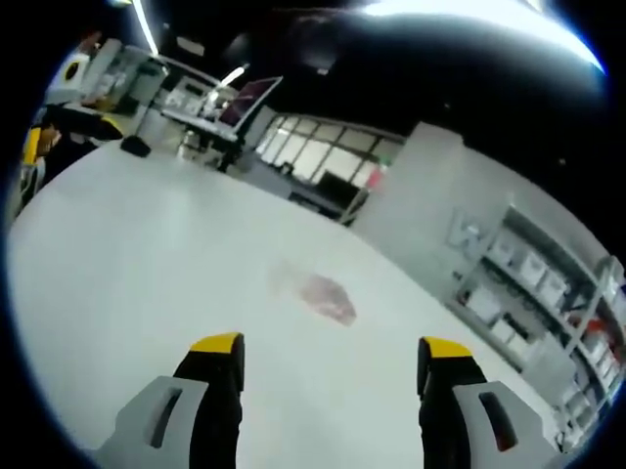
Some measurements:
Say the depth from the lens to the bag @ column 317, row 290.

31.3 cm

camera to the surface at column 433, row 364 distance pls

7.5 cm

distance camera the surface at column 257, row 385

11.9 cm

